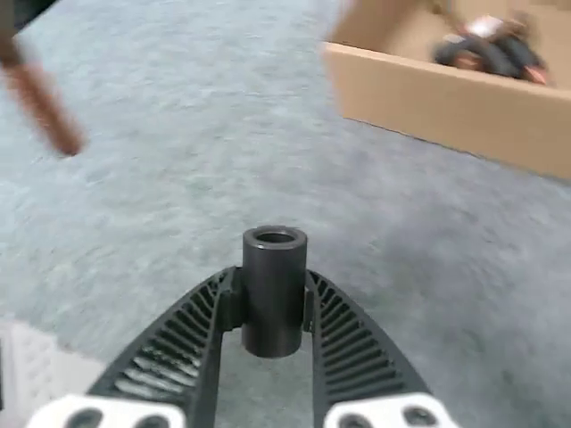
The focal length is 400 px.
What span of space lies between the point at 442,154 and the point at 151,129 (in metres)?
0.26

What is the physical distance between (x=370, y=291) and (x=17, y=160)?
14.58 inches

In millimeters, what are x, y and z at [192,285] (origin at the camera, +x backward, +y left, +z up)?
(-287, 72, -51)

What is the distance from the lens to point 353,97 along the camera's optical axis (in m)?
0.32

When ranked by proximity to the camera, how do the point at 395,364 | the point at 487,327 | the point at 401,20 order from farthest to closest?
the point at 401,20
the point at 487,327
the point at 395,364

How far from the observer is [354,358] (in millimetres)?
92

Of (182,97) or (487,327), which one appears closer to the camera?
(487,327)

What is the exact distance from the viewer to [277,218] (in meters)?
0.30

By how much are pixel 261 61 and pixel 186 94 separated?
0.08 metres

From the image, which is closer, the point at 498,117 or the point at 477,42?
the point at 498,117

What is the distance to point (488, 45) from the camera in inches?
12.74

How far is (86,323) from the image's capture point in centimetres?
28.6

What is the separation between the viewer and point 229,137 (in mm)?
357

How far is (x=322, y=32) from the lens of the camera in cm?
40.7

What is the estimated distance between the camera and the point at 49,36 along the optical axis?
527 millimetres

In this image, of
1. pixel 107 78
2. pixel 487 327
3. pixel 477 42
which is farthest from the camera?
pixel 107 78

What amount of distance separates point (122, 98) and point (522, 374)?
418 mm

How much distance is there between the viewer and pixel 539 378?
0.707 ft

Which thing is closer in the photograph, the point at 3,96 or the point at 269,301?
the point at 269,301

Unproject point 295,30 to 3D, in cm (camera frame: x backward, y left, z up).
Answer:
(-41.7, -0.2, 19.0)

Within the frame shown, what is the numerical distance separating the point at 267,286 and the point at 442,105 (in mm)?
209

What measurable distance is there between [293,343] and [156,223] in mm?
224

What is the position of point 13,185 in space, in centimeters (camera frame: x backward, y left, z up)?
(-38.4, 26.7, 2.8)
